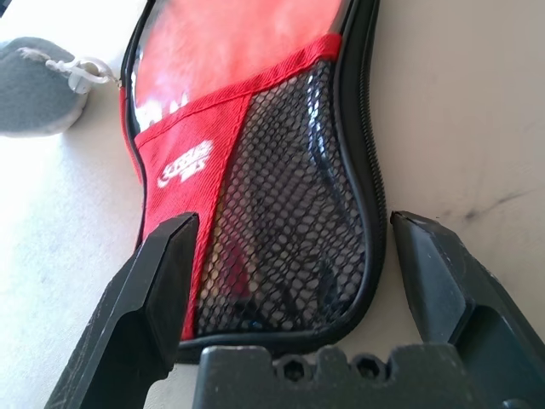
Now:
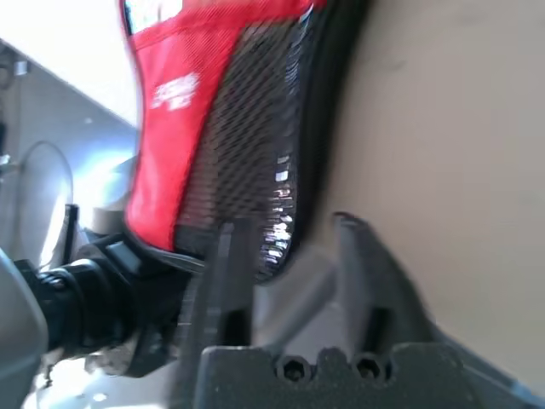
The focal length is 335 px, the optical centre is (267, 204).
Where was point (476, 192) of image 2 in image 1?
out of view
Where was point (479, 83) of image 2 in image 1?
out of view
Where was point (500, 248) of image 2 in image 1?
out of view
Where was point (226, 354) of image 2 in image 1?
on the gripper
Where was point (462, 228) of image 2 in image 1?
out of view
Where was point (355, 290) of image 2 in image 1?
on the gripper
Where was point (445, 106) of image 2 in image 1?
out of view
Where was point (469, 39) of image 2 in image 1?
out of view
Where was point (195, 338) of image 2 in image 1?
on the gripper
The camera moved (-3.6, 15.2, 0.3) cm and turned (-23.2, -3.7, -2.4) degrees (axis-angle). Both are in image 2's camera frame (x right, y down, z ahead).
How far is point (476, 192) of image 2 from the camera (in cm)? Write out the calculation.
In image 1: out of view, so can't triangulate
Estimated depth ≈ 11.4 cm
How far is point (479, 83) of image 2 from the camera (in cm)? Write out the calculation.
In image 1: out of view, so can't triangulate
Estimated depth ≈ 11.5 cm
